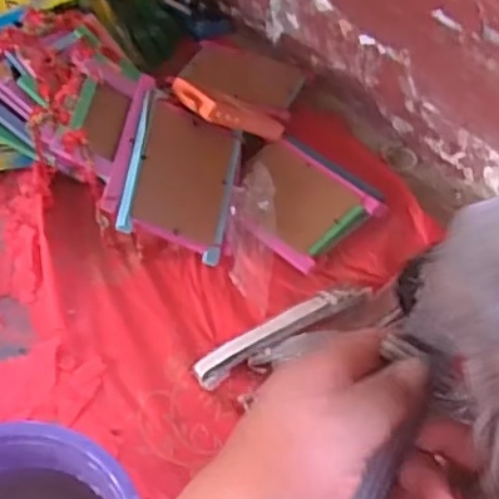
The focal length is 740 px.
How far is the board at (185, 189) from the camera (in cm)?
105.7
